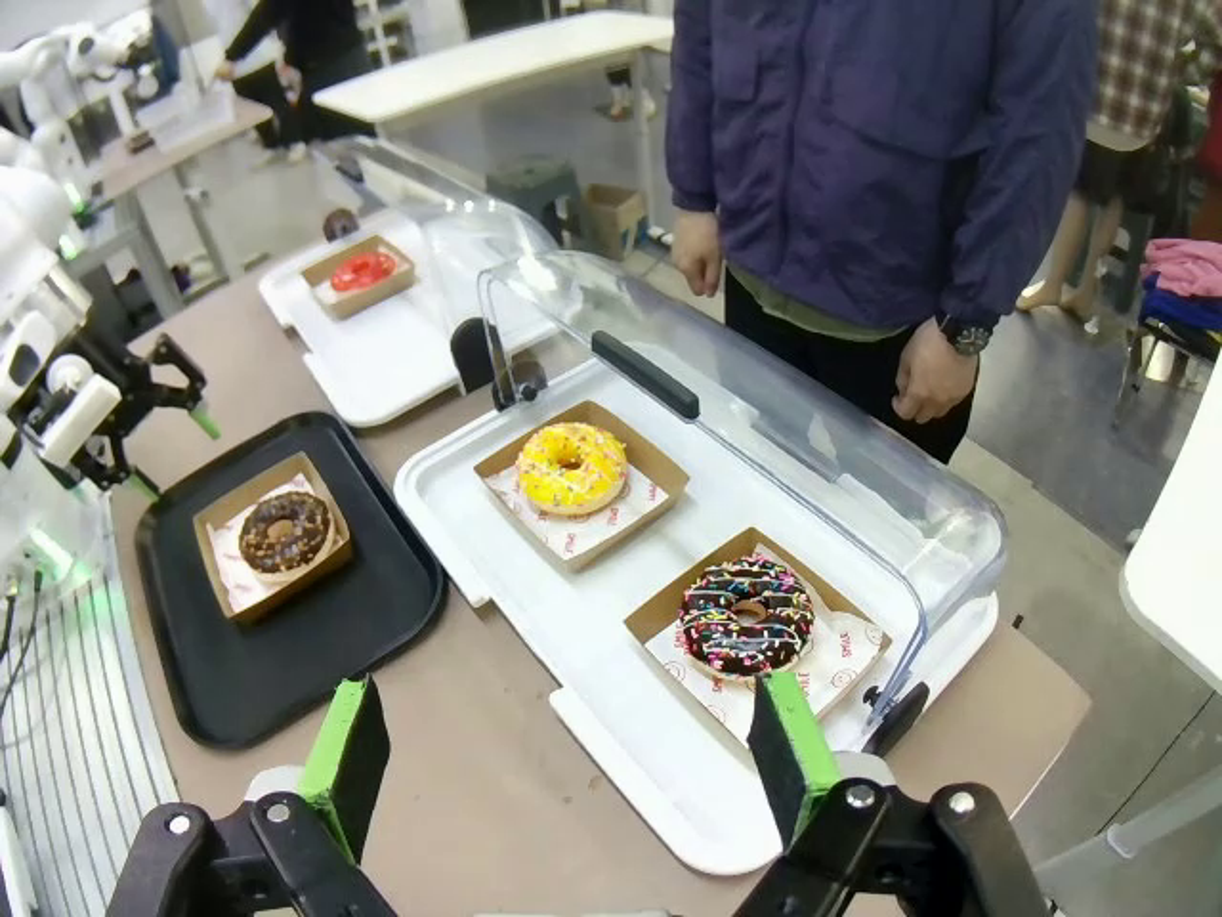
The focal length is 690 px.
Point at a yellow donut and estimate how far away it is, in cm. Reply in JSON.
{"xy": [569, 467], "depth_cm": 58.8}
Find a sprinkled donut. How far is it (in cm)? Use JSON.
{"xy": [749, 612], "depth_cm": 45.8}
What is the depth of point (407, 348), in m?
0.773
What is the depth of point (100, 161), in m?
2.059
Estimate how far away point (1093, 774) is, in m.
1.085
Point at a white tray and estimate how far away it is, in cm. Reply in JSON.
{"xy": [680, 768], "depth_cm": 42.1}
